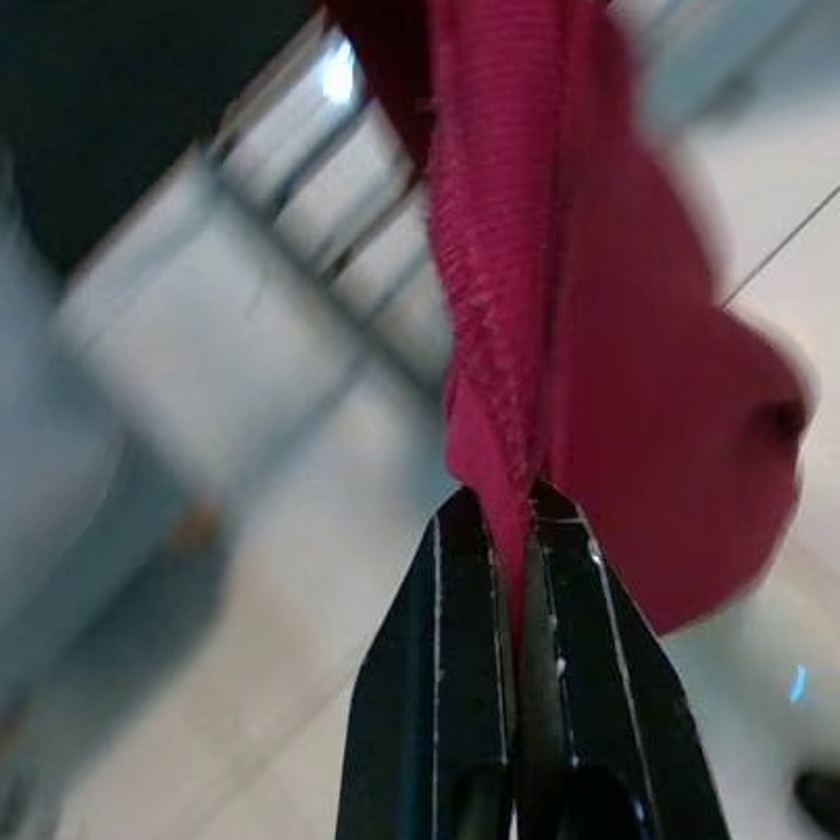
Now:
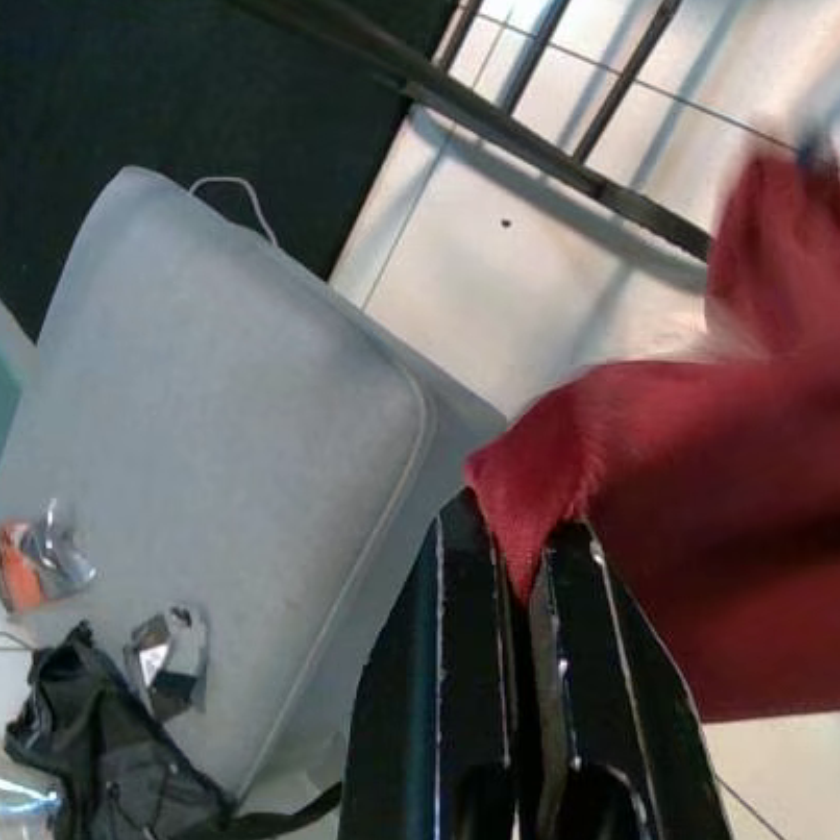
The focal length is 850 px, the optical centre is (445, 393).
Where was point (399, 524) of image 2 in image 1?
[46, 559]
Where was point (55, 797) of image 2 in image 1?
out of view
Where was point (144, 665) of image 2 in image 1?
out of view
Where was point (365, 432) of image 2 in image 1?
[36, 458]
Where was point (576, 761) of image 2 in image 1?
on the gripper
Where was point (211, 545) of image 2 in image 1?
out of view
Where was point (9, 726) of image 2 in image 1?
out of view
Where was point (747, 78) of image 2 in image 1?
hidden
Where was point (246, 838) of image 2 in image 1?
out of view
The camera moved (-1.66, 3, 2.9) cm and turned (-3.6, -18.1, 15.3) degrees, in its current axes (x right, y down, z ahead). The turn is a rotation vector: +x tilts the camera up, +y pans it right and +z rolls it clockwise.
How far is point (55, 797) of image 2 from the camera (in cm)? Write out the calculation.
Match in image 1: out of view, so can't triangulate
Depth by eye: about 83.1 cm
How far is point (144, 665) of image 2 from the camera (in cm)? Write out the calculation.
Match in image 1: out of view, so can't triangulate
Depth by eye: about 83.7 cm
